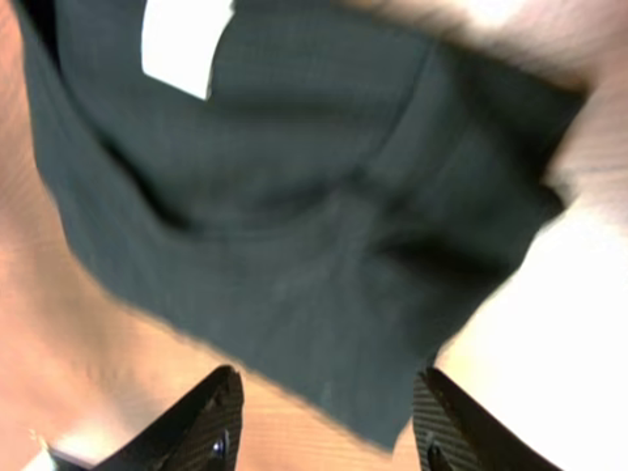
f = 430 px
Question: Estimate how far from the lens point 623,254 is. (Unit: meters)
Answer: Roughly 0.144 meters.

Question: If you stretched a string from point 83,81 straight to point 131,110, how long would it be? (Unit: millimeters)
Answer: ~34 millimeters

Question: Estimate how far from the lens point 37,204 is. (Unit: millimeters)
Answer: Estimated at 340 millimeters.

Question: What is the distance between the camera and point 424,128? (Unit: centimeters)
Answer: 15.2 centimeters or so.

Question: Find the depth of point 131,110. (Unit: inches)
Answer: Maybe 8.8 inches.

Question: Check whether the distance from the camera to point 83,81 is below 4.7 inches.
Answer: No

